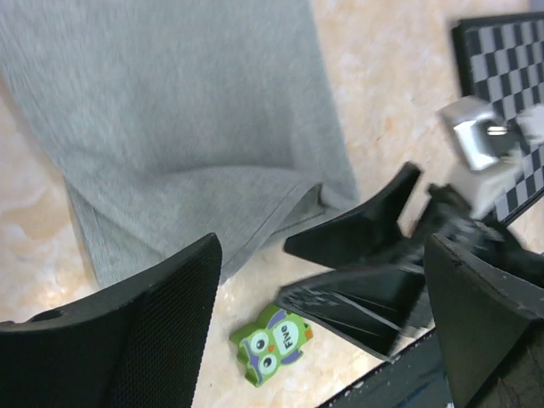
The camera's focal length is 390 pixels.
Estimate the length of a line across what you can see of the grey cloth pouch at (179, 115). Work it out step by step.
True size ≈ 25.1 cm
Edges: (44, 149), (327, 79)
Size in pixels = √((327 − 44)² + (149 − 79)²) = 292 px
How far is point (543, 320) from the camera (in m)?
0.07
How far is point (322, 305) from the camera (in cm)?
23.8
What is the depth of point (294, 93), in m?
0.37
